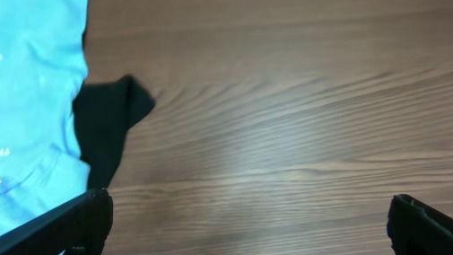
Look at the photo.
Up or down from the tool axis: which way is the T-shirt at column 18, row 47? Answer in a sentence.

In gripper coordinates, the vertical direction toward the T-shirt at column 18, row 47 is down.

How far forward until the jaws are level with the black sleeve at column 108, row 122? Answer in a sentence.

The axial distance from the jaws to the black sleeve at column 108, row 122 is 23.8 centimetres.

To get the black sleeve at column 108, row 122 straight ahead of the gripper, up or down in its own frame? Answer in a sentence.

For pointing at the black sleeve at column 108, row 122, the required vertical shift in the tool frame is down.

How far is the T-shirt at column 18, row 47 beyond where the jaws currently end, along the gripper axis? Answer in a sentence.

The fingertips would come level with the T-shirt at column 18, row 47 after a forward move of 29.2 centimetres.

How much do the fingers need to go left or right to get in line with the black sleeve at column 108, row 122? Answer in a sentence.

The horizontal offset in the image from the tool tip to the black sleeve at column 108, row 122 is 17.6 centimetres left.

